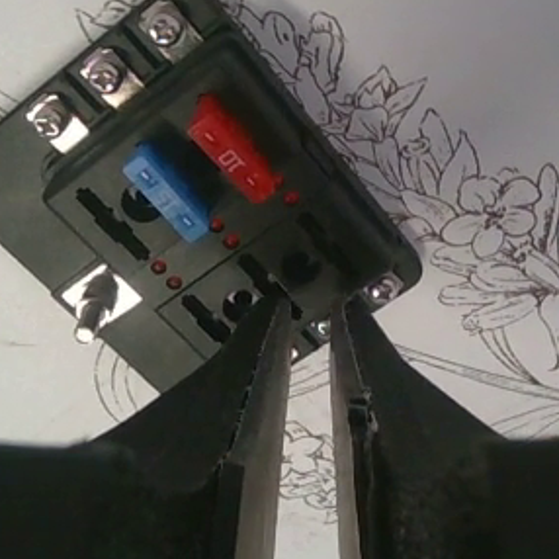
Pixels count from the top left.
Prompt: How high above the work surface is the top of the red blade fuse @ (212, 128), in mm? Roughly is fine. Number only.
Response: 24

